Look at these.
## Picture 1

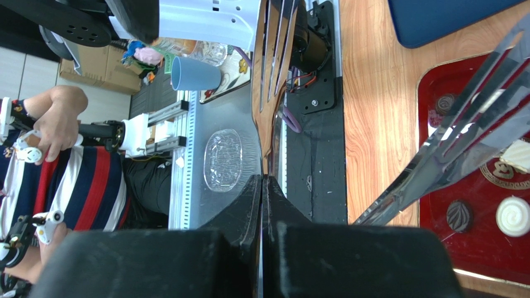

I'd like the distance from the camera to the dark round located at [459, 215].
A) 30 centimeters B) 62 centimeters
A
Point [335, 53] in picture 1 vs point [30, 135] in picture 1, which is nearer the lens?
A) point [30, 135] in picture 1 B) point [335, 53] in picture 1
B
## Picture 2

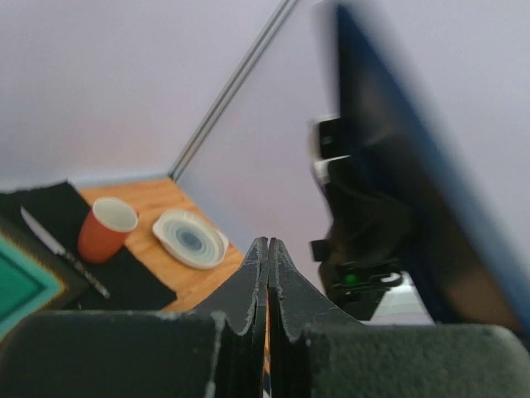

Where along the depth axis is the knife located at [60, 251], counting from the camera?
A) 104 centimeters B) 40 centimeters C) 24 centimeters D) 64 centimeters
D
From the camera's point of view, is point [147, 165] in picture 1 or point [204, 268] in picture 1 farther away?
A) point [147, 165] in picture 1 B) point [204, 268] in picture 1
A
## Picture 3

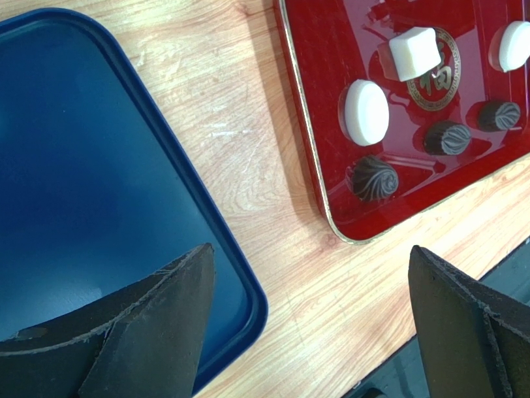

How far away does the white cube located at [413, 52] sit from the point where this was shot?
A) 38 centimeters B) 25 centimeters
B
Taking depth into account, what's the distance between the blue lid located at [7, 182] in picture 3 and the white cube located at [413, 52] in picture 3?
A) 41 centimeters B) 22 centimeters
B
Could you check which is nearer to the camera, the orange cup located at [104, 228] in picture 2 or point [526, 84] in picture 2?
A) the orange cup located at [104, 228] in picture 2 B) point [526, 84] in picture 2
A
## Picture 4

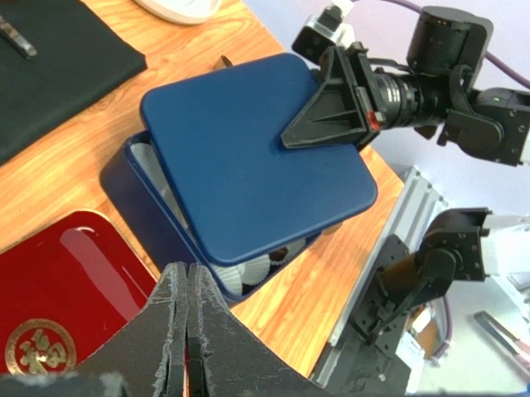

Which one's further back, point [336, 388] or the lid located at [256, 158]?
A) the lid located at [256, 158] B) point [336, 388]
B
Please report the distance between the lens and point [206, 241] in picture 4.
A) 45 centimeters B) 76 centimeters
A
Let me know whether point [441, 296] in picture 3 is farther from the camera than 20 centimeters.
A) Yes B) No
B
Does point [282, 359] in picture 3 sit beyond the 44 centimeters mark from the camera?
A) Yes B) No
B
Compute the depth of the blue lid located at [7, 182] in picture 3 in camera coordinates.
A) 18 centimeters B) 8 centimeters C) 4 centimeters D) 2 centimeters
A
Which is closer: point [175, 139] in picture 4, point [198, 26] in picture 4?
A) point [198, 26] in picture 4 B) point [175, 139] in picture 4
B
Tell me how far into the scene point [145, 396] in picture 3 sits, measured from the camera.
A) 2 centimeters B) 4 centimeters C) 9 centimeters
C
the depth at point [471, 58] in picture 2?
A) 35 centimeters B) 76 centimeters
B
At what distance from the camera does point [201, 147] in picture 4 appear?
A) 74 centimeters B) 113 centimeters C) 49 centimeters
C
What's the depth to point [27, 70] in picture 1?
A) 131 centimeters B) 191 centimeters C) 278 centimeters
C
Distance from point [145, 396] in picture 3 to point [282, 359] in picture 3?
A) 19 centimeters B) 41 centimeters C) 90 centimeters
A
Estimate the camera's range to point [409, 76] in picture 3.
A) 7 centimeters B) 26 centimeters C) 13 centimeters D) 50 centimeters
B
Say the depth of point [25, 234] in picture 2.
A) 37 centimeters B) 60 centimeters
B
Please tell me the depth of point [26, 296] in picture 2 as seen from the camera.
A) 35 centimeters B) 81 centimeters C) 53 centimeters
C
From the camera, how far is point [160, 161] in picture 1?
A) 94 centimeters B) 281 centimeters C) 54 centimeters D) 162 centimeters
A
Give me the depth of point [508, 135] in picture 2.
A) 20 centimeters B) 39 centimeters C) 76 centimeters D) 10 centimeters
C
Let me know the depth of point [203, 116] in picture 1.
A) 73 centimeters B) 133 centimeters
A
